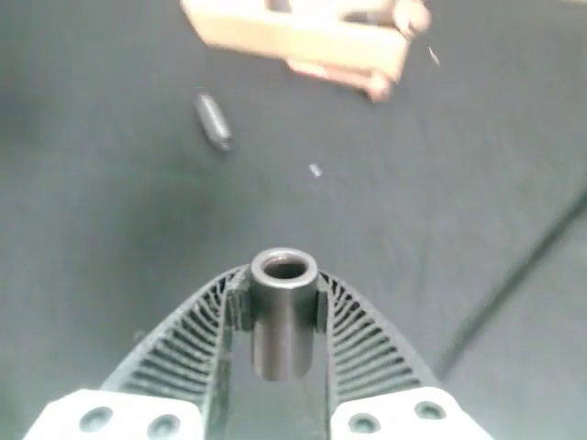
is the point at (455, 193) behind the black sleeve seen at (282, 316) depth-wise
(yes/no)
Yes.
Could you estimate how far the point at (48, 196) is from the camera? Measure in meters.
Somewhere near 0.296 meters.
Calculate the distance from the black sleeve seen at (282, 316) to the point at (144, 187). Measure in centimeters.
About 20.7 centimeters apart.
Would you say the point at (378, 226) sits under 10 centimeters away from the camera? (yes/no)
No.
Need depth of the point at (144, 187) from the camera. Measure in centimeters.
The depth is 29.0 centimeters.
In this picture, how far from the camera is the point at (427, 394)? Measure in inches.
The camera is 3.1 inches from the point at (427, 394).
